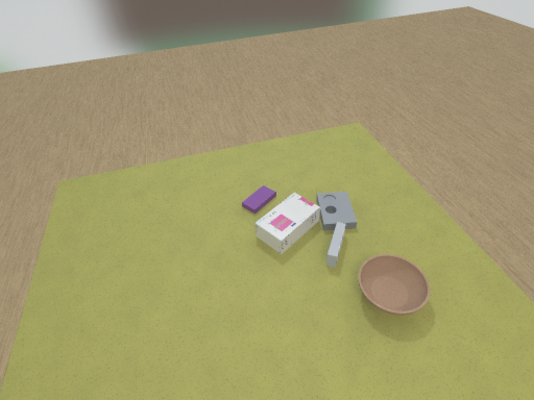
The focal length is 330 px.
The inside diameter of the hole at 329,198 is 1.3 inches.
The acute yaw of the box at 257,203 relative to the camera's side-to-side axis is 50 deg.
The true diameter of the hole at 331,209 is 1.1 inches.
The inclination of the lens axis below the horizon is 43 deg.
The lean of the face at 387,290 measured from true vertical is 90 deg.
